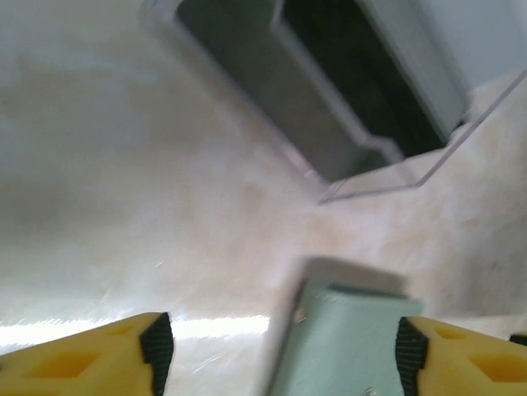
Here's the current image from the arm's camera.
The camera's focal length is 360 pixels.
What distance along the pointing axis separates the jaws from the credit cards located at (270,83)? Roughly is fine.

5 cm.

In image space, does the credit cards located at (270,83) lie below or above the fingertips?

Above.

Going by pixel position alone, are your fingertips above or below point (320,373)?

Above.

